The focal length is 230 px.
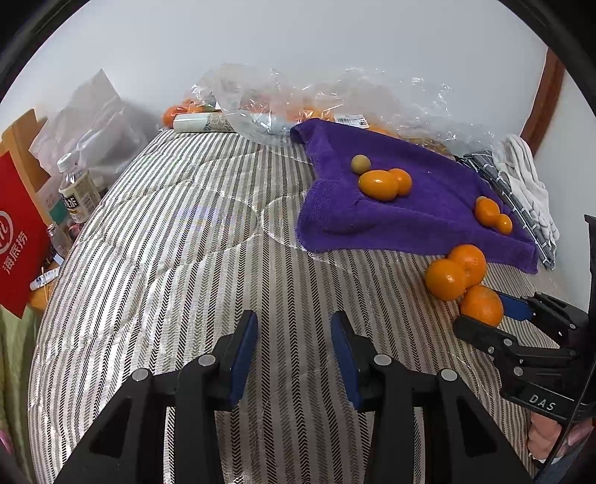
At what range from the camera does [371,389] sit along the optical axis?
0.220ft

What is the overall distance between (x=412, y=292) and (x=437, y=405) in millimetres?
113

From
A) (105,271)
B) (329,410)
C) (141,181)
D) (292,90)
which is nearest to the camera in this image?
(329,410)

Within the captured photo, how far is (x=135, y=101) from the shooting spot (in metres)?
0.31

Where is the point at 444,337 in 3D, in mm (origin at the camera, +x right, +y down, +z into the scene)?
(109, 57, 134)

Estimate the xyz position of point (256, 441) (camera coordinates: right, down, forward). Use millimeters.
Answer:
(-18, 88, 83)

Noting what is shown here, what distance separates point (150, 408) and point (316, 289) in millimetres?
117

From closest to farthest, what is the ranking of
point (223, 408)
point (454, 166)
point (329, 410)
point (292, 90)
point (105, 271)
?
point (223, 408) < point (329, 410) < point (105, 271) < point (292, 90) < point (454, 166)

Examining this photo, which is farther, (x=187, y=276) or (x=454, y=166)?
(x=454, y=166)

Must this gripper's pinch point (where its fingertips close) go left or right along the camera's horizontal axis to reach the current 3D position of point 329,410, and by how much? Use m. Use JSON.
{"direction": "right", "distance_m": 0.018}

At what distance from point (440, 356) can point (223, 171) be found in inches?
10.05

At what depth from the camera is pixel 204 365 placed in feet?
0.24

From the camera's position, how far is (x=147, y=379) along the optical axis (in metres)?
0.06

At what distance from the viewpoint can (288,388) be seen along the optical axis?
0.10 meters

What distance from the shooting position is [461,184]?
31.7 centimetres

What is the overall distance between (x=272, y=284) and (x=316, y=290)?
0.03 meters

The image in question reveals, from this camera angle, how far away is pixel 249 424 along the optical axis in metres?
0.09

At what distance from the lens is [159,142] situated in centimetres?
26.2

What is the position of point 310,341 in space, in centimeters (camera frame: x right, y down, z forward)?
(0.9, 4.7, 12.4)

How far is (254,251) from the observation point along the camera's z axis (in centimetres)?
15.9

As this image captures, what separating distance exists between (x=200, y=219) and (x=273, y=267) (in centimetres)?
7.4

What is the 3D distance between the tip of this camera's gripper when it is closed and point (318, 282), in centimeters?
3.2

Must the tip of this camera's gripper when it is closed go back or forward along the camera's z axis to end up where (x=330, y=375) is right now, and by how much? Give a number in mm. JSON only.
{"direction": "back", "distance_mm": 19}

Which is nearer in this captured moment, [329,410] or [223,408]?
[223,408]

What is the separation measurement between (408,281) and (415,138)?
0.34 meters

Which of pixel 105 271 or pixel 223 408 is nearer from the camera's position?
pixel 223 408

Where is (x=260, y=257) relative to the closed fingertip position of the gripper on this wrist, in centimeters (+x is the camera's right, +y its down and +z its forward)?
(-2.3, -3.5, 2.6)
